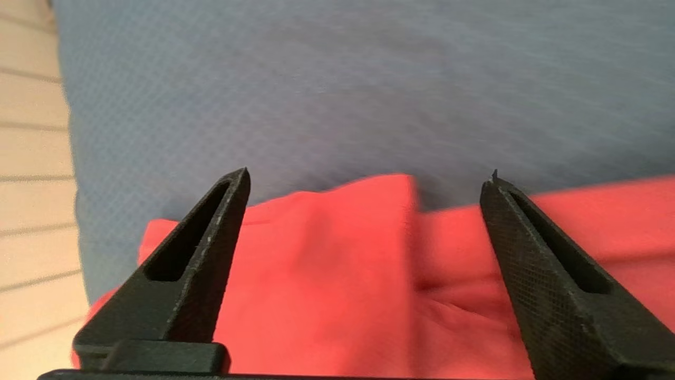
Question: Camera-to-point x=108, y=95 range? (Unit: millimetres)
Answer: Looks like 225 millimetres.

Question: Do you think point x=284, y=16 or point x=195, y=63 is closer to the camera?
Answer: Going with point x=284, y=16.

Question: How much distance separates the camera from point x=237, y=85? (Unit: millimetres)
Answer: The camera is 180 millimetres from point x=237, y=85.

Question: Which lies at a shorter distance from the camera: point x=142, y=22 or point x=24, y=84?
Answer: Point x=142, y=22 sits closer.

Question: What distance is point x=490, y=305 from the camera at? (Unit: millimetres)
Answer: About 122 millimetres.

